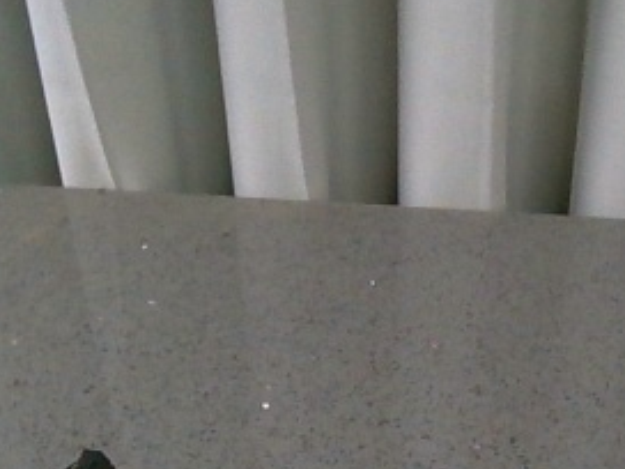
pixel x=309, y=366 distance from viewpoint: 522 mm.
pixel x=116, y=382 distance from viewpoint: 518 mm.
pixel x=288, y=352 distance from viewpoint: 538 mm.
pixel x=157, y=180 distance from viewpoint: 759 mm.
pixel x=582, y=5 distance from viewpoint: 629 mm.
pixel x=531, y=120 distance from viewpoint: 677 mm.
